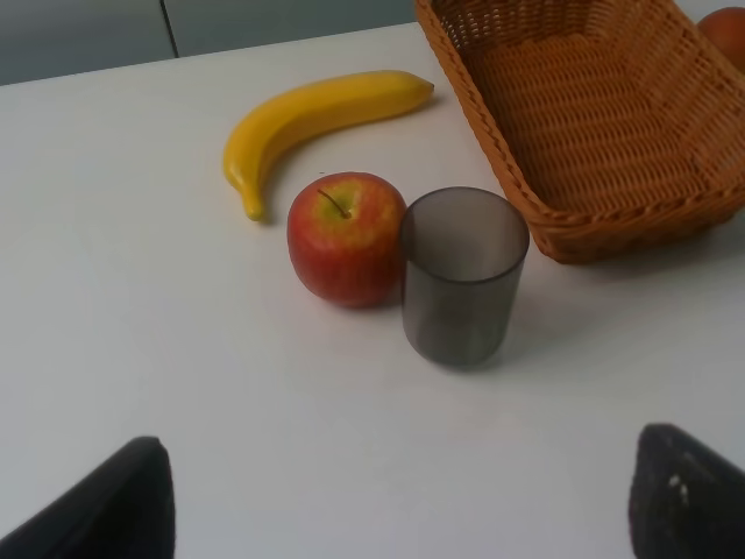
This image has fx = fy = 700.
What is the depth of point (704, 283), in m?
0.470
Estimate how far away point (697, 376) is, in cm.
42.8
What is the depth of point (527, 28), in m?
0.600
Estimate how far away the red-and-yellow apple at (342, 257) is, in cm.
43.7
